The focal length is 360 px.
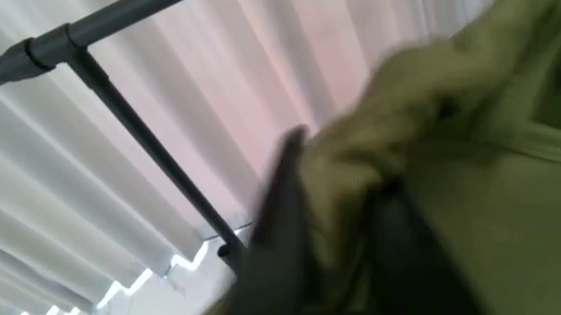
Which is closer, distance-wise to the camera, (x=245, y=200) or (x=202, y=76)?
(x=202, y=76)

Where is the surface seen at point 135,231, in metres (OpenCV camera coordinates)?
(-0.608, 0.314, 1.530)

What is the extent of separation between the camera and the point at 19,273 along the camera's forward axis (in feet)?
5.113

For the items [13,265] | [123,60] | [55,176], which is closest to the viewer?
[123,60]

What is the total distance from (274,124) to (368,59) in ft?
1.350

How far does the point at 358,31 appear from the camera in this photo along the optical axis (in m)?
1.123

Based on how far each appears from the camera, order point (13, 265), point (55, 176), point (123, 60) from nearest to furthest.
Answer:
point (123, 60), point (55, 176), point (13, 265)

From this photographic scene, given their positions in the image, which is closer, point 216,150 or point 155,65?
point 155,65

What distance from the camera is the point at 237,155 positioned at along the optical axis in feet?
4.607

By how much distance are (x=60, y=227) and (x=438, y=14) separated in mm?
1610

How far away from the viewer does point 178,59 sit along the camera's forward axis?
1150 mm

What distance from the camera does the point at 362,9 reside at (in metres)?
1.080

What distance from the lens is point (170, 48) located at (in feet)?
3.679

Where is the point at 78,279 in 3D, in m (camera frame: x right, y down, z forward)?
(-0.915, 0.554, 1.652)

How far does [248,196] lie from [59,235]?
2.601ft

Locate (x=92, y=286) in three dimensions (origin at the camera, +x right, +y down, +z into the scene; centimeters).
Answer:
(-87.1, 59.8, 169.0)

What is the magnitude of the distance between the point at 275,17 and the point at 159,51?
37.6 cm

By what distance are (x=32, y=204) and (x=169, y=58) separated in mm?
806

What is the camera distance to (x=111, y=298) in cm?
171.7

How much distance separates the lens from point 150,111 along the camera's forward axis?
1.184 metres

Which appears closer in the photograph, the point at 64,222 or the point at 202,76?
the point at 202,76

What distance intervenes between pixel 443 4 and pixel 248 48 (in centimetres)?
62.4

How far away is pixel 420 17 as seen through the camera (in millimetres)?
1101
